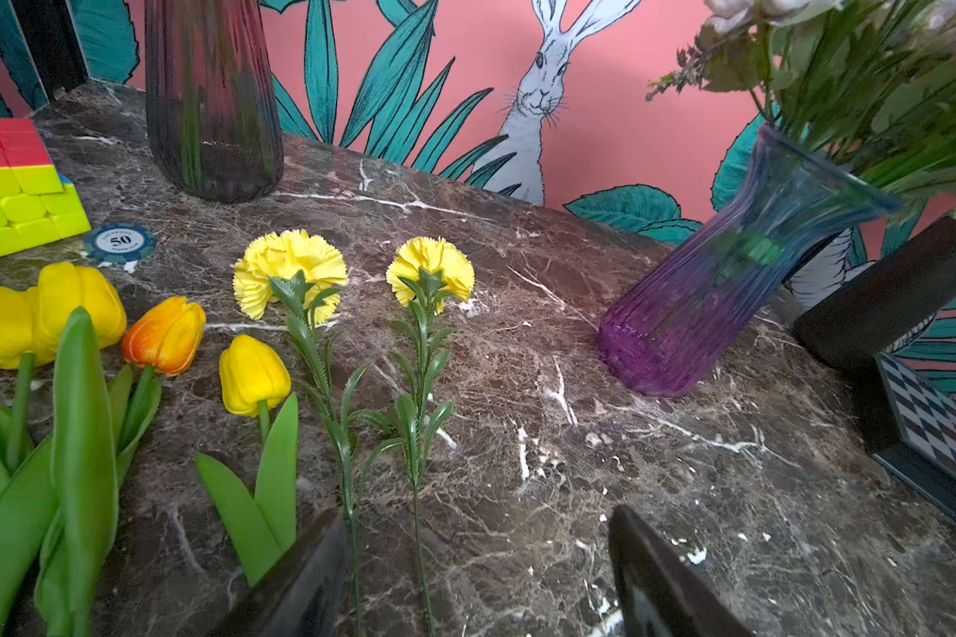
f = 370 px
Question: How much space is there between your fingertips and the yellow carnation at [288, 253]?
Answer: 8.6 inches

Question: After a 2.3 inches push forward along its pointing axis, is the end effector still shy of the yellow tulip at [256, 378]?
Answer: yep

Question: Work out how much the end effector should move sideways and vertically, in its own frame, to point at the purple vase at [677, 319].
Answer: right 6.9 inches; down 2.2 inches

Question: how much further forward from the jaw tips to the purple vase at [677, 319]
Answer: 8.6 inches

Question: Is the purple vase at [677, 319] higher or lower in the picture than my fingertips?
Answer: higher

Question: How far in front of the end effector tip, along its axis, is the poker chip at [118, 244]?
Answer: 7.8 inches

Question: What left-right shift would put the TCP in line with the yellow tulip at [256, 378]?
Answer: left 4.8 inches

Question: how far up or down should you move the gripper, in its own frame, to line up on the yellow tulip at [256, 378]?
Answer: down 1.3 inches

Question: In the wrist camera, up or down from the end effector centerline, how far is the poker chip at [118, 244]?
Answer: up 0.5 inches

